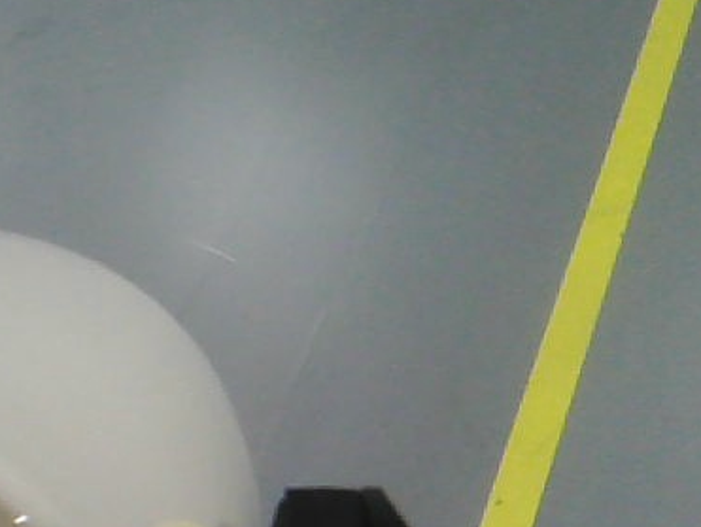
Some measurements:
Of pixel [679, 503] and pixel [681, 221], the shallower in depth is pixel [679, 503].
From where the picture was taken, pixel [505, 267] is about 1.29 metres away.
Pixel [639, 410] has a depth from the camera of 1.19 metres.
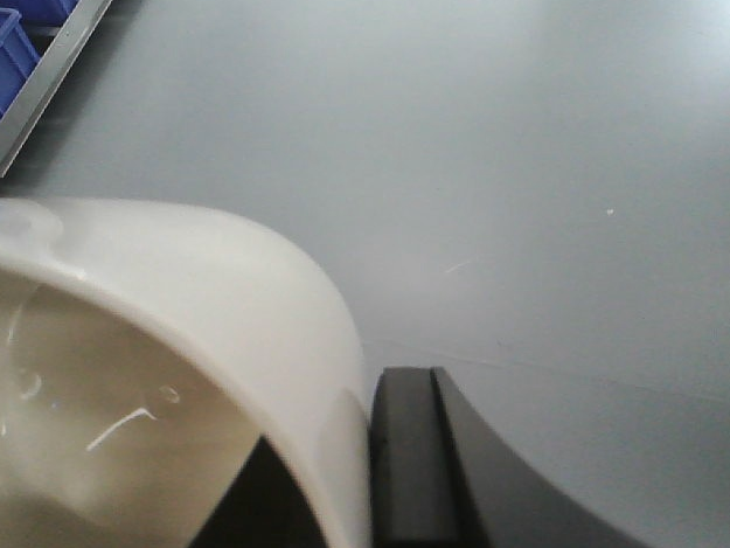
Of the white bin seen at [166, 296] and pixel [126, 421], the shallower in depth is the white bin seen at [166, 296].
From where the picture was taken, pixel [451, 276] is about 1.29 metres away.
Pixel [404, 192] has a depth from the camera of 1.40 metres.
